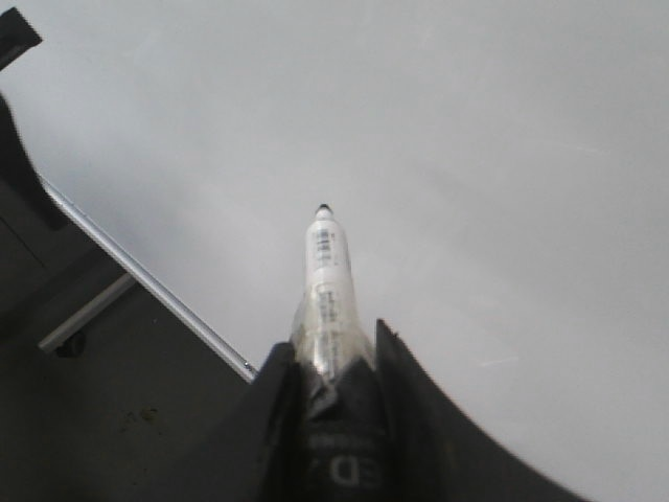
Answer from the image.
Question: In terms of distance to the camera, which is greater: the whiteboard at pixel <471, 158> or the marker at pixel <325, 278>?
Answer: The whiteboard.

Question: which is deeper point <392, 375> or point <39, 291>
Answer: Point <39, 291>.

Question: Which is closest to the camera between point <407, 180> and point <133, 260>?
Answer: Point <407, 180>.

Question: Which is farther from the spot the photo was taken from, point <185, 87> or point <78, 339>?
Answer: Point <78, 339>.

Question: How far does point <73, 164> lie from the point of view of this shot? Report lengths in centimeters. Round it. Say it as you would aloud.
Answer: Fifty-three centimetres.

